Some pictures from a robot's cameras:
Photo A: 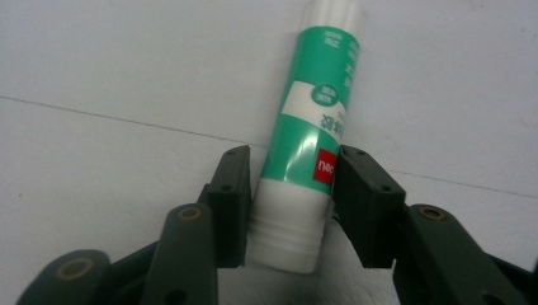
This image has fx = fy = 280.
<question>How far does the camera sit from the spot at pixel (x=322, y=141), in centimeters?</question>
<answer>The spot at pixel (x=322, y=141) sits about 8.7 cm away.</answer>
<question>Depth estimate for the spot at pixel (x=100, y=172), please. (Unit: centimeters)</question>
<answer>I'd say 11.3 cm.</answer>
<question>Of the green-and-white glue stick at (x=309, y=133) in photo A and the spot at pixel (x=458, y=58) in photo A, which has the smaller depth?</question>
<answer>Should be the green-and-white glue stick at (x=309, y=133) in photo A.</answer>
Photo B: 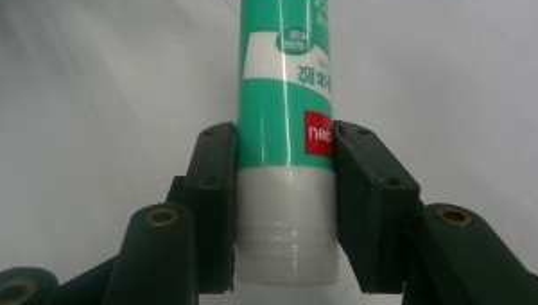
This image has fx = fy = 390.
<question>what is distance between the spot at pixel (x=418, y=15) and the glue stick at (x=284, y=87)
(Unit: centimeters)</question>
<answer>My estimate is 14.2 cm.</answer>
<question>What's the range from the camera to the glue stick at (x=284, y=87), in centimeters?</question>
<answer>Estimated at 8.0 cm.</answer>
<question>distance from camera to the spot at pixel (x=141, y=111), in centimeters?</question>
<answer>19.6 cm or so.</answer>
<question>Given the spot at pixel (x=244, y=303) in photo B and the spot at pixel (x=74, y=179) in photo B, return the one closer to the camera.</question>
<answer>Pretty sure it's the spot at pixel (x=244, y=303) in photo B.</answer>
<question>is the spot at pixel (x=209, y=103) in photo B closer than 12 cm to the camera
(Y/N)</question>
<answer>N</answer>
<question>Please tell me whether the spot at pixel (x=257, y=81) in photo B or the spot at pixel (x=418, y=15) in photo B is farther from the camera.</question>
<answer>Farther: the spot at pixel (x=418, y=15) in photo B</answer>
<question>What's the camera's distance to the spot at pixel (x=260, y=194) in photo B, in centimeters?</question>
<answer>I'd say 7.9 cm.</answer>
